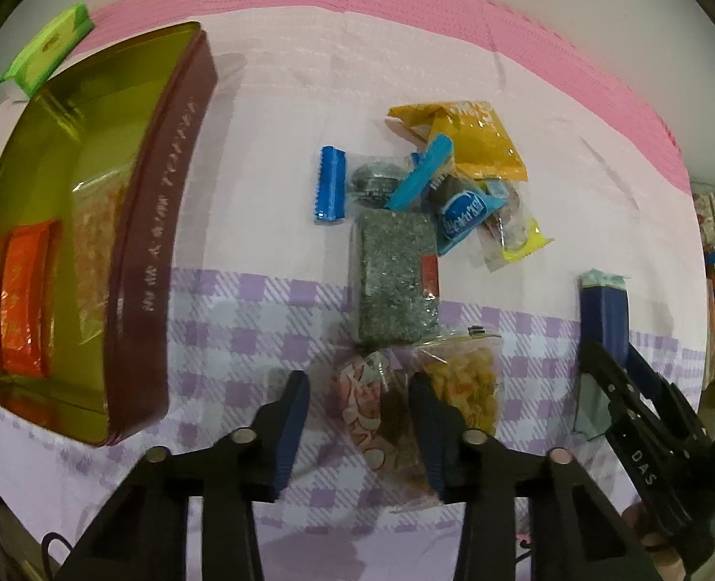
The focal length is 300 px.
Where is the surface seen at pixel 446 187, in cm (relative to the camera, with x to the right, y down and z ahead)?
(4.0, -4.7, 12.5)

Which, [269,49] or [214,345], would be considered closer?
[214,345]

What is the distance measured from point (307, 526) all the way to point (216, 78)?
0.922 ft

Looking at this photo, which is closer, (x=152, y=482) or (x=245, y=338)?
(x=152, y=482)

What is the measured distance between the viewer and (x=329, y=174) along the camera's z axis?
139 millimetres

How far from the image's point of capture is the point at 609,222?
0.569ft

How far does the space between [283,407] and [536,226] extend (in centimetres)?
16.1

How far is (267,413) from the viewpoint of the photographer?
91 millimetres

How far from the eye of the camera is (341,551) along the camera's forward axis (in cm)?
12.3

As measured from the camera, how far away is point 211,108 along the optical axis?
0.148m

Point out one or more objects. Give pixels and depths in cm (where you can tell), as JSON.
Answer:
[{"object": "orange packet", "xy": [25, 297]}, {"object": "green packet", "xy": [47, 46]}, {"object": "grey-green speckled block", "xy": [398, 273], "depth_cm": 12.2}, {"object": "maroon toffee tin", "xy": [146, 243]}]

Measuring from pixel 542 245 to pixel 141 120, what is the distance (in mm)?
270

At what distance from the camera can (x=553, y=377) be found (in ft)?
0.498

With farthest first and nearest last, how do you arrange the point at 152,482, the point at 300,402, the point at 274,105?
the point at 274,105 > the point at 300,402 > the point at 152,482

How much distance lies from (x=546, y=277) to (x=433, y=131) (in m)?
0.109

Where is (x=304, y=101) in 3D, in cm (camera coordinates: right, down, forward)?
(-3.2, -11.7, 15.6)

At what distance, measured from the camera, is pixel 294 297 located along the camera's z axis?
0.461ft

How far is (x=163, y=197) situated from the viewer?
11.9 centimetres
